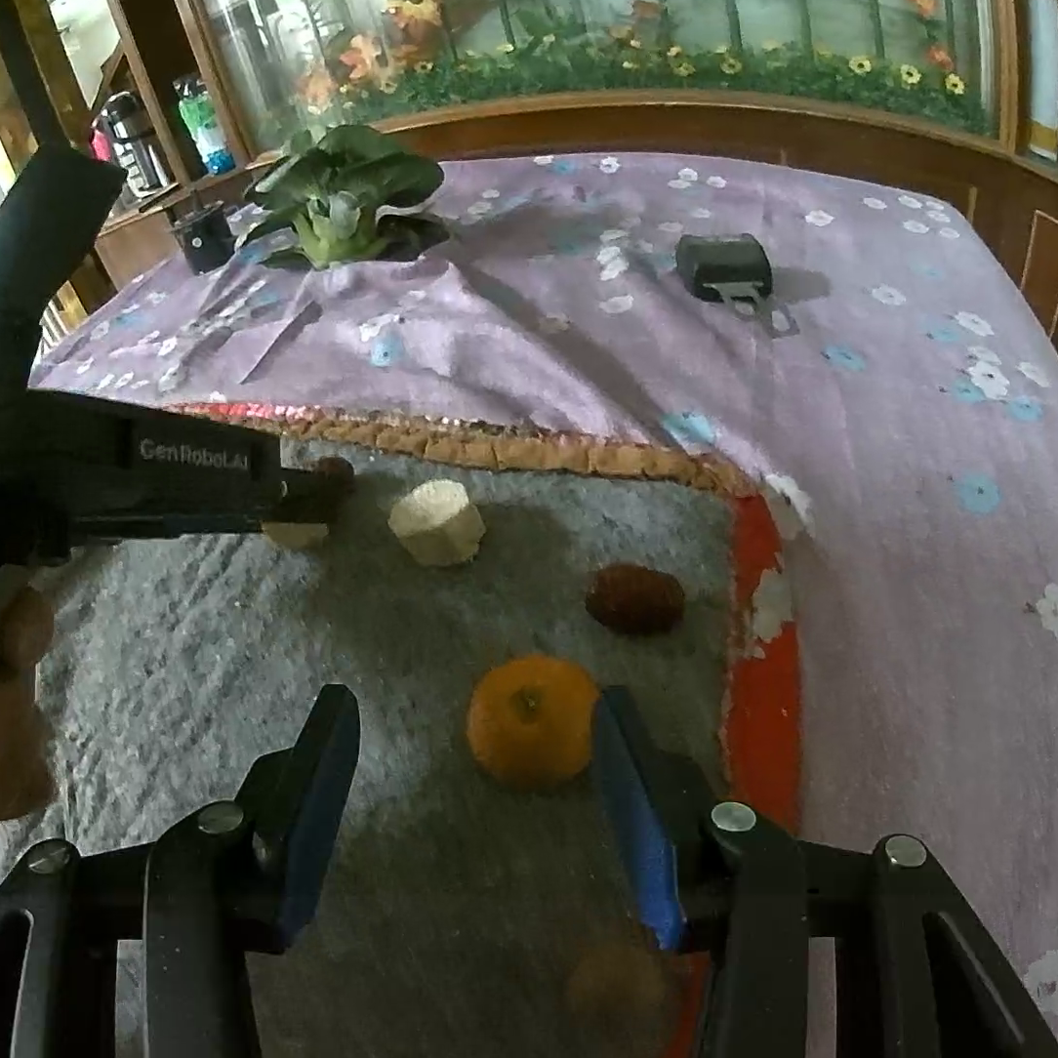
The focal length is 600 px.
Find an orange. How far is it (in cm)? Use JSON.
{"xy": [534, 718], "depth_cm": 13.3}
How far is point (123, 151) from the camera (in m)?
1.366
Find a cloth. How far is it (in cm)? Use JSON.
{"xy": [949, 492], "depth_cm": 17.3}
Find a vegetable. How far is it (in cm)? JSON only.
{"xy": [348, 199], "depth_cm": 34.5}
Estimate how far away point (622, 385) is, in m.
0.252
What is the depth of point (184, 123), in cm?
122.4
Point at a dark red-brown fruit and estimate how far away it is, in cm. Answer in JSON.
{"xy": [633, 599], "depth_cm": 16.2}
